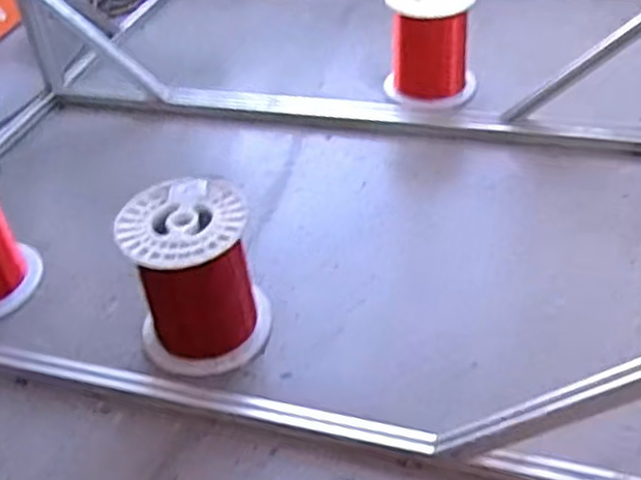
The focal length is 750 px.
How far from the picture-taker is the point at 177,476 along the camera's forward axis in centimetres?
100.1

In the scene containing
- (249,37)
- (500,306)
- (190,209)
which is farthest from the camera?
(249,37)

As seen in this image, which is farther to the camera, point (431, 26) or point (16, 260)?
point (431, 26)

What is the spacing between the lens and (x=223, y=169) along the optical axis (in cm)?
159.9

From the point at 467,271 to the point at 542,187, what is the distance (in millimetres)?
273

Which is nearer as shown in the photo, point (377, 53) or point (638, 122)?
point (638, 122)

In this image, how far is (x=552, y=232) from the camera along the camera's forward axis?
138.4 cm

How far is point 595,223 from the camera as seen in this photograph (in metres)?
1.370

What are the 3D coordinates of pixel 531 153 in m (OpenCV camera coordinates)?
(0.436, -0.179, 1.560)

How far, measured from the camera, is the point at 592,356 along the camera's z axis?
1.160 metres

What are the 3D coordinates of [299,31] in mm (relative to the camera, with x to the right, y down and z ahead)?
(-56, -562, 2002)

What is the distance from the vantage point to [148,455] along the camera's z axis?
101.6cm

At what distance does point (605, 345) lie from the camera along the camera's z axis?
1.173 metres

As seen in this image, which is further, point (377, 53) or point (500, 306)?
point (377, 53)

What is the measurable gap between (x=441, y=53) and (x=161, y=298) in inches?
35.13

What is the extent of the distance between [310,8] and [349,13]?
129mm

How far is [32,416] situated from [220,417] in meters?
0.287

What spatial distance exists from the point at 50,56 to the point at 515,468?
1.415 m

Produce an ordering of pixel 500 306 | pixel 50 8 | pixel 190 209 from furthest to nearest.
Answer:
pixel 50 8 → pixel 500 306 → pixel 190 209

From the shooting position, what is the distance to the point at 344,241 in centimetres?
138.7

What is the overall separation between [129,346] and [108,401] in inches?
5.80

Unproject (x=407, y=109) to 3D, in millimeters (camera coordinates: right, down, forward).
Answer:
(198, -299, 1708)

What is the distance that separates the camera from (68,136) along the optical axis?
5.491 ft
